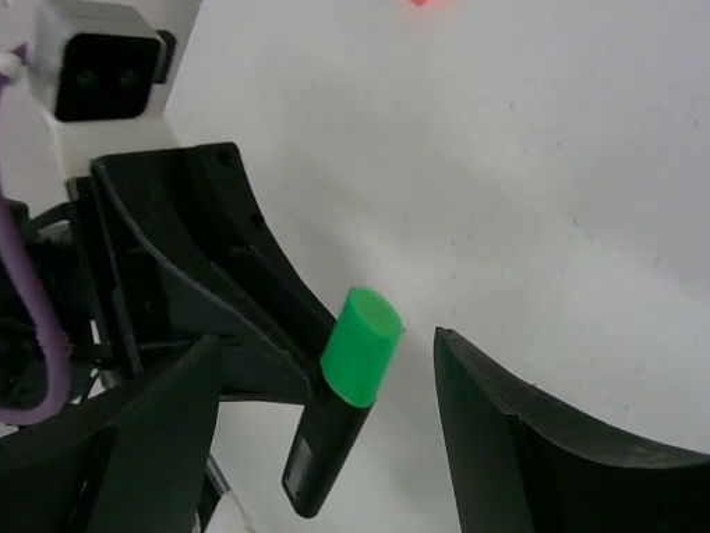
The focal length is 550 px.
<question>What is the true 3D distance from the spot at pixel x=177, y=103 to the spot at pixel x=477, y=275 in inches?</question>
<answer>~17.9 inches</answer>
<question>Give an estimate of the distance between the spot at pixel x=168, y=25 and the spot at pixel x=384, y=102. [inches]</question>
<answer>~15.8 inches</answer>
<question>Find the distance between the spot at pixel x=257, y=18 and the camera. [inches]</question>
<answer>~20.7 inches</answer>
<question>distance from the spot at pixel x=131, y=349 to the spot at pixel x=77, y=240 in inches?</question>
<answer>~2.0 inches</answer>
<question>Tell me how far into the scene the spot at pixel x=477, y=275 sits, measured from the camera. [inches]</question>
<answer>~12.5 inches</answer>
<question>Estimate the distance between the camera and the spot at pixel x=177, y=103. [inches]</question>
<answer>~24.7 inches</answer>
<question>What's the range from the camera to the spot at pixel x=77, y=240 in inches?</question>
<answer>~8.8 inches</answer>
